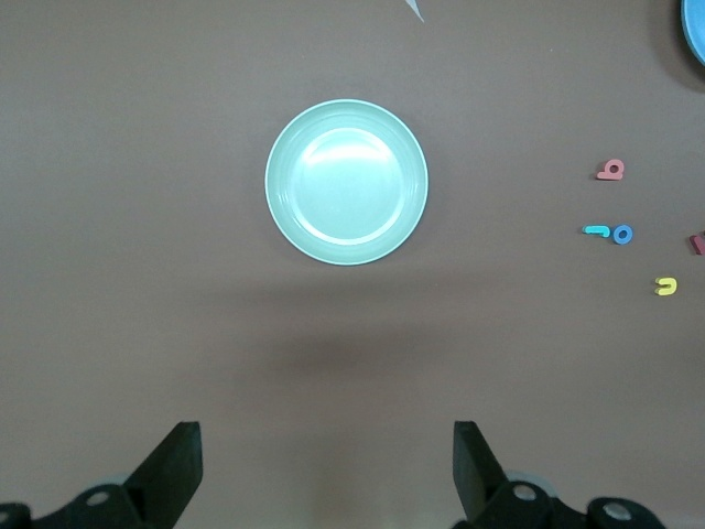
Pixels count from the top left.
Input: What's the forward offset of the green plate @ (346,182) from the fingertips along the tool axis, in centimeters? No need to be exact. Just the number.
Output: 38
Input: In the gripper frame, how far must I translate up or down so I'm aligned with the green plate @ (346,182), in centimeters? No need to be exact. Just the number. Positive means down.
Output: -14
